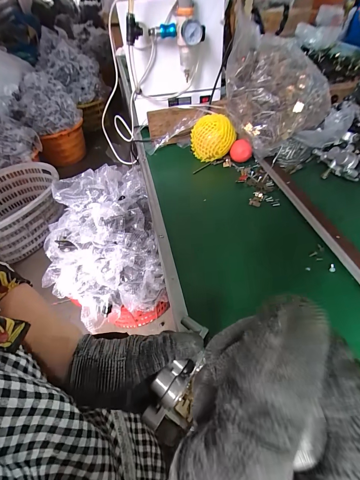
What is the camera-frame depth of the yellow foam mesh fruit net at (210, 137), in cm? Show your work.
Opposite edges: (213, 113), (213, 161)
True span parallel to the image plane ~ 11.3 cm
Span in pixels = 161 - 113 = 48 px
Focal length ~ 240 px
Distance from the camera = focal length * true span / span in pixels = 240 * 11.3 / 48 = 56.5 cm
